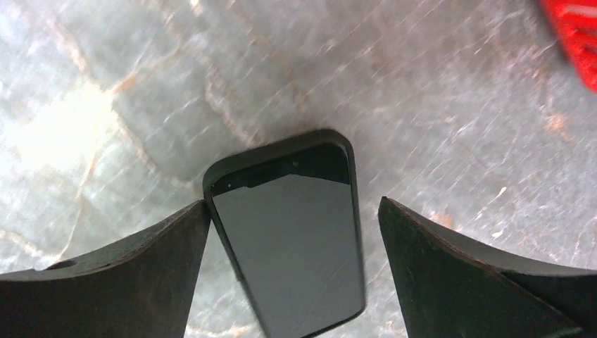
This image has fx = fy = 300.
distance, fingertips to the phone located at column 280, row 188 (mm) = 11
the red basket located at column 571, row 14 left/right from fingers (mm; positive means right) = 130
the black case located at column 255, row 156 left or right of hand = left
